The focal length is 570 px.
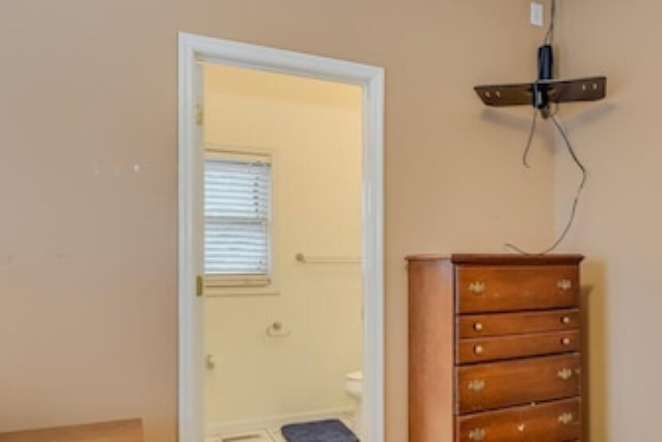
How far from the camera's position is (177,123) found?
7.94 ft

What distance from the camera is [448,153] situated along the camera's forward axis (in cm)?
274

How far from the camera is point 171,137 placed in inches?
94.9

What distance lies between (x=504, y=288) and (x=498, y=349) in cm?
26

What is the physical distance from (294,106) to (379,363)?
7.62 ft

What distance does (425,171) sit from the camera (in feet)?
8.84

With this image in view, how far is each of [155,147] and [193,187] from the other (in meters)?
0.20

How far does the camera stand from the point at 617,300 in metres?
2.43

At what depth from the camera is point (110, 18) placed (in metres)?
2.39

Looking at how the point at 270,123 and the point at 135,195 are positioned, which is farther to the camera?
the point at 270,123

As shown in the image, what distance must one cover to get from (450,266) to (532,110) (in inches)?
45.3

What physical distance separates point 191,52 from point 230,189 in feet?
5.92

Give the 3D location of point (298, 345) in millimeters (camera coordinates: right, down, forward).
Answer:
(-207, 906, 4164)

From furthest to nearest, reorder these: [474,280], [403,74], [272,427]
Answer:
[272,427] > [403,74] > [474,280]

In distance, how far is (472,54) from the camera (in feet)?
9.23

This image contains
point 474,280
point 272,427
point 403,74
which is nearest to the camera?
point 474,280

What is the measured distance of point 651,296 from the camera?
7.34ft

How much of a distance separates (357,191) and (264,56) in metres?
1.93

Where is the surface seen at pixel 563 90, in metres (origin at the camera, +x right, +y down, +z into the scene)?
(1.13, -0.64, 2.62)

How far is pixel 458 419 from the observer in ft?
7.04

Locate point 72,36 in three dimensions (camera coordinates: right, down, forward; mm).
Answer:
(-892, -653, 2350)

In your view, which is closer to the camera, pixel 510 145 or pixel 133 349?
pixel 133 349

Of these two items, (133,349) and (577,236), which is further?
(577,236)
